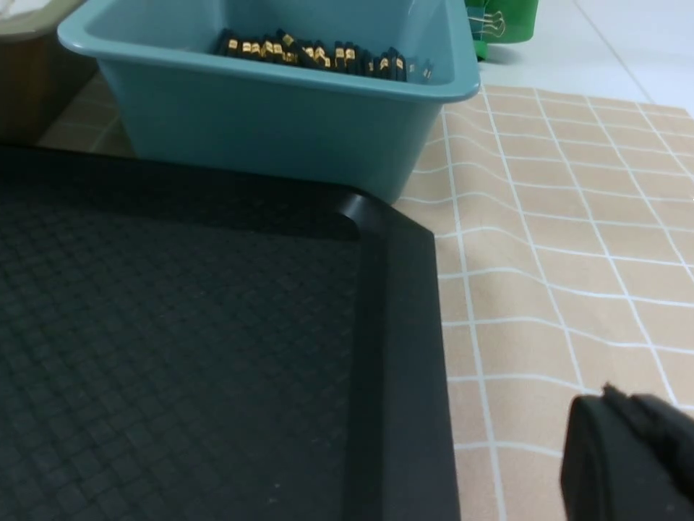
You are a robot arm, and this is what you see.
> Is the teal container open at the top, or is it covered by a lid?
Open at the top
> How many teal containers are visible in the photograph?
One
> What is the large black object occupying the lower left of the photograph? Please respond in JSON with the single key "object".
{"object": "tray"}
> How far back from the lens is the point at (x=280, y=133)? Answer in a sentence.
The point at (x=280, y=133) sits about 378 mm away.
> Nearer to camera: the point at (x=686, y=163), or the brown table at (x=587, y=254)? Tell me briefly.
Closer: the brown table at (x=587, y=254)
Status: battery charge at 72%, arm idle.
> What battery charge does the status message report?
72%
